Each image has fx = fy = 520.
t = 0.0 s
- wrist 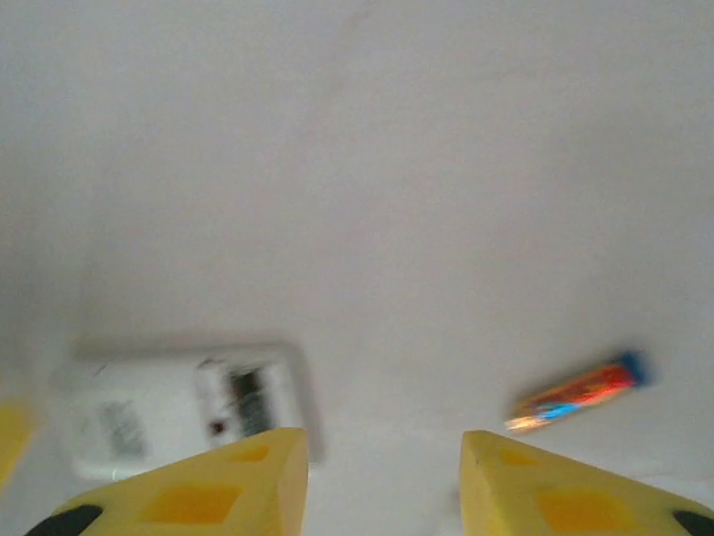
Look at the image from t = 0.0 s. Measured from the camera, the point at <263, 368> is 201 mm away.
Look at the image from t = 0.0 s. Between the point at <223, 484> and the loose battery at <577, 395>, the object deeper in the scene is the loose battery at <577, 395>.
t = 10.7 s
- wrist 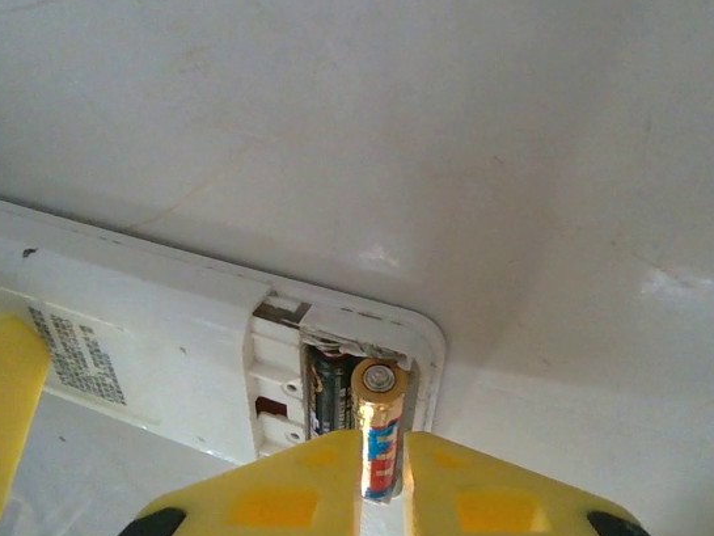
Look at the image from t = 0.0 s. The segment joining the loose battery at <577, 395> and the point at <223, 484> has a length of 116 mm.
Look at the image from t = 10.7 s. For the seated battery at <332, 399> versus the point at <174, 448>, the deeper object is the point at <174, 448>.
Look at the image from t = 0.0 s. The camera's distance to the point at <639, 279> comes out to 142 mm.
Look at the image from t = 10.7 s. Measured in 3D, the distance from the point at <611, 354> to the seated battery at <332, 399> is 53 mm.
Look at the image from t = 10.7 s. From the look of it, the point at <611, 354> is 88 mm from the camera.
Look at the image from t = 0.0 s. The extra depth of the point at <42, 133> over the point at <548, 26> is 89 mm.
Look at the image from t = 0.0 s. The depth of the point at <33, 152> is 233 mm.
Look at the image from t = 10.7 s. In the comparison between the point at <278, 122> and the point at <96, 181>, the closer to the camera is the point at <278, 122>.
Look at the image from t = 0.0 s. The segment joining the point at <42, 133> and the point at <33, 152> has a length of 11 mm.
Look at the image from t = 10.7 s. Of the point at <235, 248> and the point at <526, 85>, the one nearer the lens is the point at <526, 85>.
